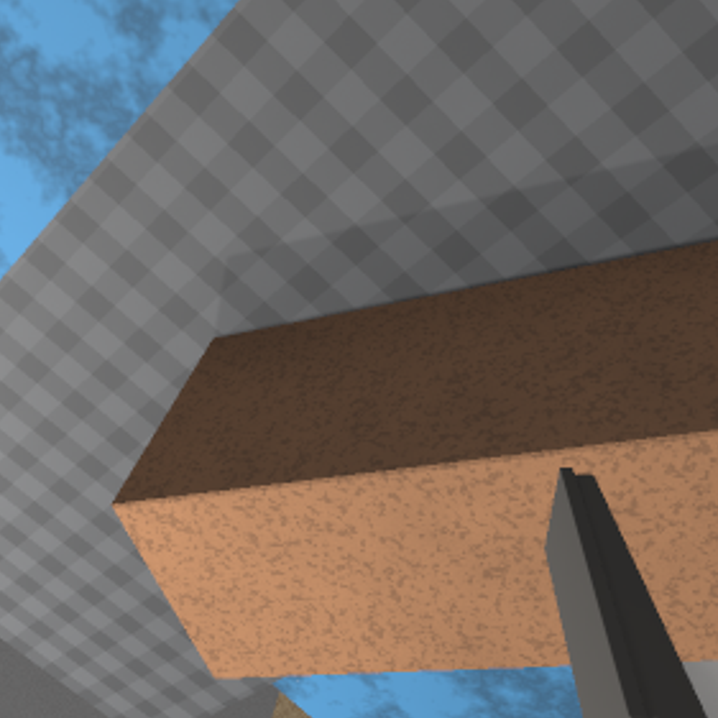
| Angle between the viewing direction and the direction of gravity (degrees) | 37 |
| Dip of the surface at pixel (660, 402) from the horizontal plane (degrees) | 90 |
